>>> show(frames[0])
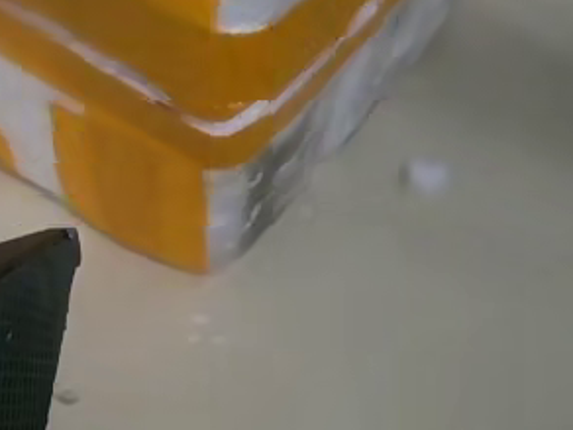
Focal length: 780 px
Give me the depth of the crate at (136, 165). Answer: 25.6 centimetres
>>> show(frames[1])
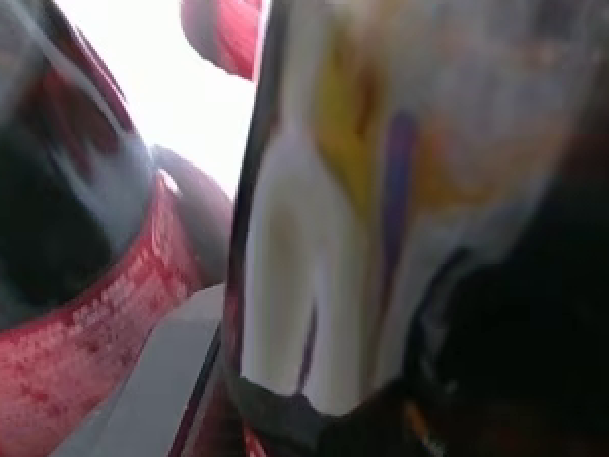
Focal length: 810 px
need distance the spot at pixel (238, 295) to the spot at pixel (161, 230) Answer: 6.1 centimetres
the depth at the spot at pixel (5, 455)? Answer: 12.0 centimetres
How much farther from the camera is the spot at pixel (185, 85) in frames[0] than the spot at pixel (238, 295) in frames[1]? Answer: 14.7 centimetres
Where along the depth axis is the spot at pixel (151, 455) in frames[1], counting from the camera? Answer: 6.7 centimetres
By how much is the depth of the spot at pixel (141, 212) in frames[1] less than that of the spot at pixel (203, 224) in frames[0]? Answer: 14.7 centimetres
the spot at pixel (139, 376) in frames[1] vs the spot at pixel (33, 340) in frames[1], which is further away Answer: The spot at pixel (33, 340) in frames[1]
